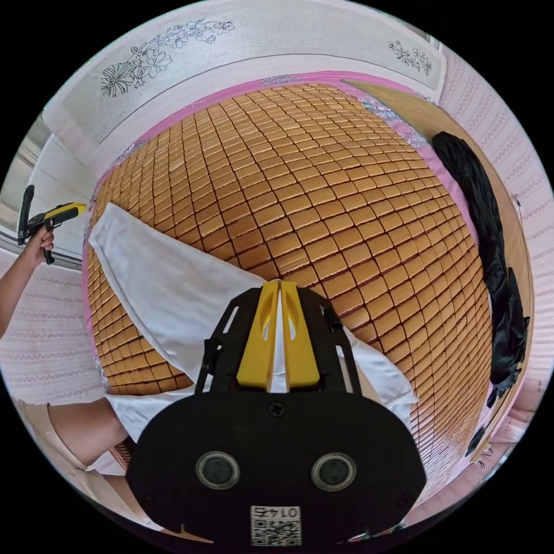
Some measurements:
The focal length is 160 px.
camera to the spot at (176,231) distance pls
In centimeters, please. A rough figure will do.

That's 22 centimeters.

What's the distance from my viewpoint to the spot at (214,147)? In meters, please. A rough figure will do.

Depth: 0.24 meters.

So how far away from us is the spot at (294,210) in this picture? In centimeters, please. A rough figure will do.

The camera is 20 centimeters from the spot at (294,210).

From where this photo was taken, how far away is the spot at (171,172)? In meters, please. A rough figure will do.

The spot at (171,172) sits about 0.24 meters away.

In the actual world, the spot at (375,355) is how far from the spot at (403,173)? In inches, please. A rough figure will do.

Straight line: 12 inches.

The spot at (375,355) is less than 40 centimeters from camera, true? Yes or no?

yes

